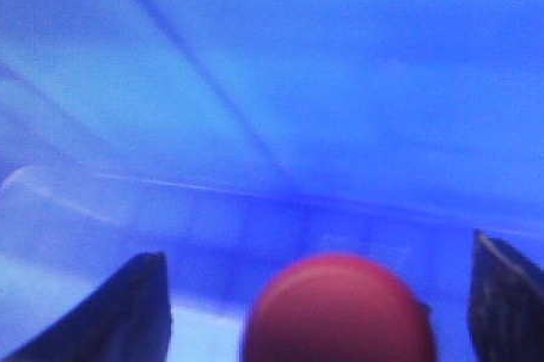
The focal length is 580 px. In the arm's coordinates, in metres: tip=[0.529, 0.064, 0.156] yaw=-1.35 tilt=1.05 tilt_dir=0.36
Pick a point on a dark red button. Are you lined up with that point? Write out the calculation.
Dark red button: at (337, 343)
Spot straight below the gripper: (319, 288)
Gap right in the image ≈ 0.003 m
Gap up in the image ≈ -0.012 m
Image right, in the arm's axes = (cos(yaw), sin(yaw)) = (cos(-1.35), sin(-1.35)) = (0.219, -0.976)
Image up, in the arm's axes = (-sin(yaw), cos(yaw)) = (0.976, 0.219)
Move = gap right × image right + gap up × image up = 0.003 × (0.219, -0.976) + (-0.012) × (0.976, 0.219) = (-0.011, -0.006) m
Goal = tip + move = (0.529, 0.064) + (-0.011, -0.006) = (0.518, 0.058) m
Distance to move = √((-0.011)² + (-0.006)²) = 0.013 m
Lined up (within 0.02 m)? 0.013 < 0.02, so yes
